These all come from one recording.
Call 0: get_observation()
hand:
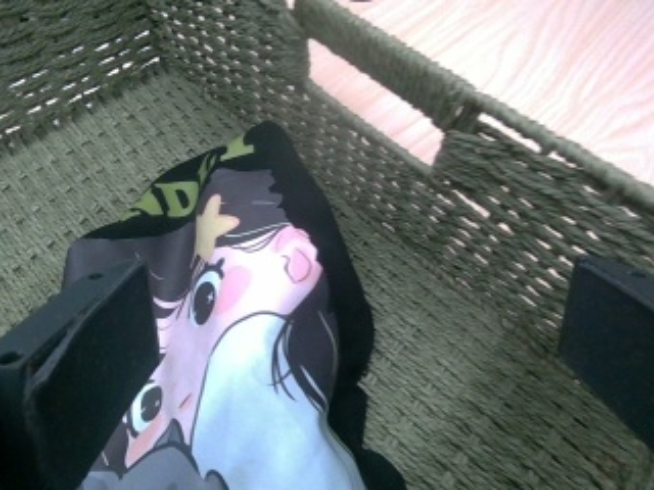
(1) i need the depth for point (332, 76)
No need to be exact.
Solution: 13 inches
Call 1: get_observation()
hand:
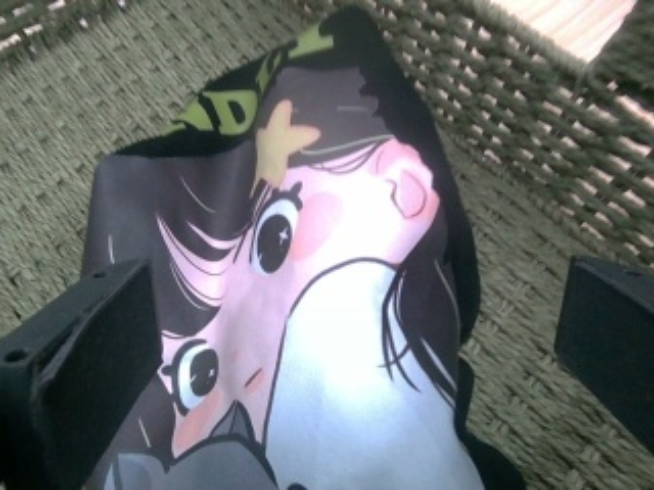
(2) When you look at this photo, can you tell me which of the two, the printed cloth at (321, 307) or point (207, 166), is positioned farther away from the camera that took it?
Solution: point (207, 166)
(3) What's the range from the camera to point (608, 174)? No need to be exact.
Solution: 6 inches
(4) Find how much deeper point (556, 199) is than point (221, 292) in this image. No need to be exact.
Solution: 2 inches
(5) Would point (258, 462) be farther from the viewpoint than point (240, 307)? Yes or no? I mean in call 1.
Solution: no
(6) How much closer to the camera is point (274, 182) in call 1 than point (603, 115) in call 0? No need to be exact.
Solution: 8 inches
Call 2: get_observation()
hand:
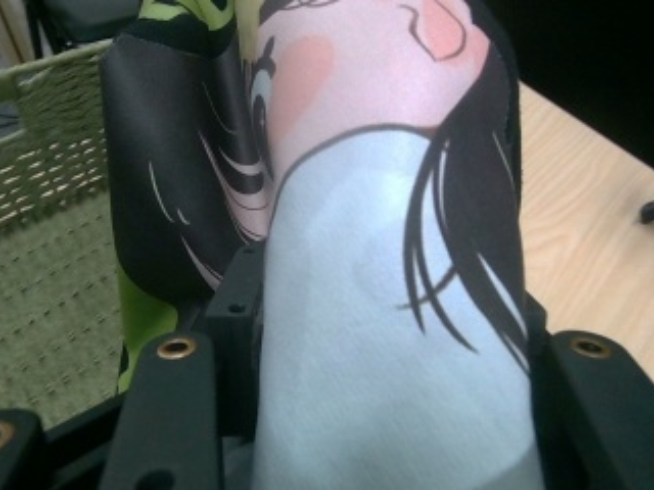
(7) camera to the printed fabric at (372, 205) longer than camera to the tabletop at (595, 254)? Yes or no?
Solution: no
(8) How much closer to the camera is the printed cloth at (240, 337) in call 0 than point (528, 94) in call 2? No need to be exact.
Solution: 17 inches
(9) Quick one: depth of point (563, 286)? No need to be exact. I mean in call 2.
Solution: 16 inches
